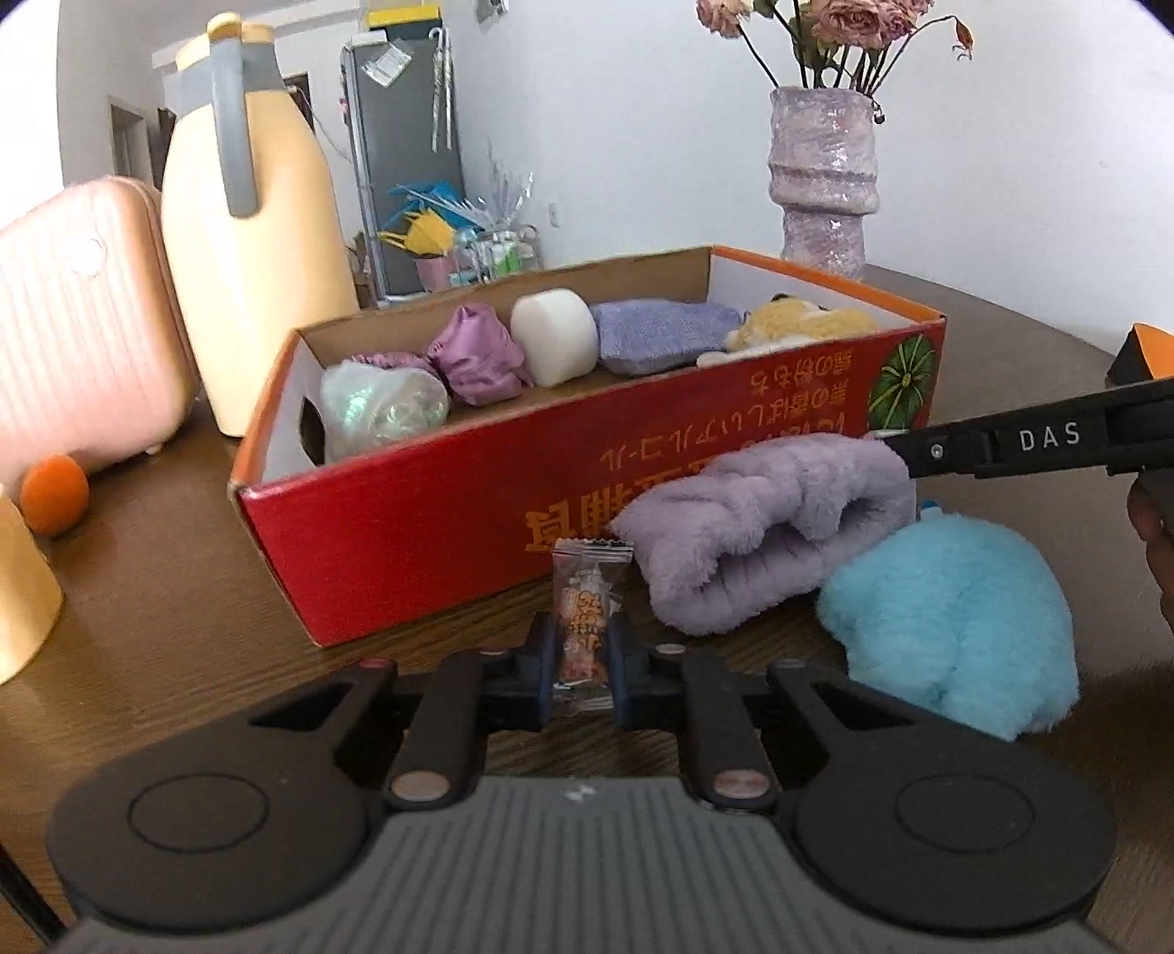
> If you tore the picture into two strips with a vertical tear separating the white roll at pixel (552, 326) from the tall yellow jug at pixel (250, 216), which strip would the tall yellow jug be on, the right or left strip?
Left
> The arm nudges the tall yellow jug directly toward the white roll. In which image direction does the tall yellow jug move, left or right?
Right
